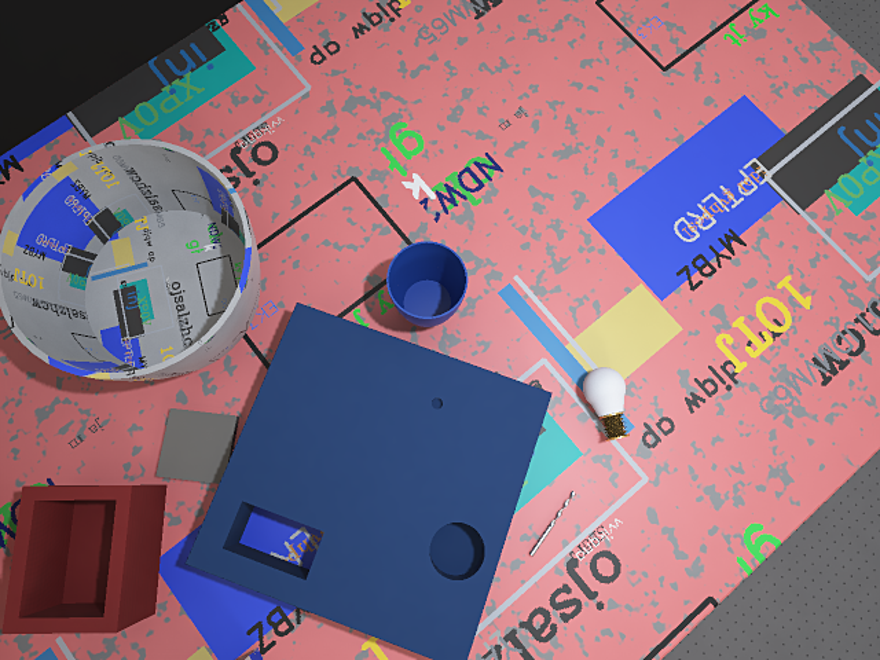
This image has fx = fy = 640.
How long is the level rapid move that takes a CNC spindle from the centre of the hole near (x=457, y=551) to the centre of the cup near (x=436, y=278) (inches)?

7

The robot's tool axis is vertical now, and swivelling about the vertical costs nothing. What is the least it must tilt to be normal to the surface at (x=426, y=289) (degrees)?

0

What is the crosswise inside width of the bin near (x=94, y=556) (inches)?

2

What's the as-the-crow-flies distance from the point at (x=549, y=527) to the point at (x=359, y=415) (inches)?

6

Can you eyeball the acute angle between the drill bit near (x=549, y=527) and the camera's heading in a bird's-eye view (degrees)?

32

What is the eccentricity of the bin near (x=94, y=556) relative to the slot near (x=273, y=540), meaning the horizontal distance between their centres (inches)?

5

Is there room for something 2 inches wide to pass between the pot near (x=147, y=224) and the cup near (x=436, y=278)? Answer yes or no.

yes

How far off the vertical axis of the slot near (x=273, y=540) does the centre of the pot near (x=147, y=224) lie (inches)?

8

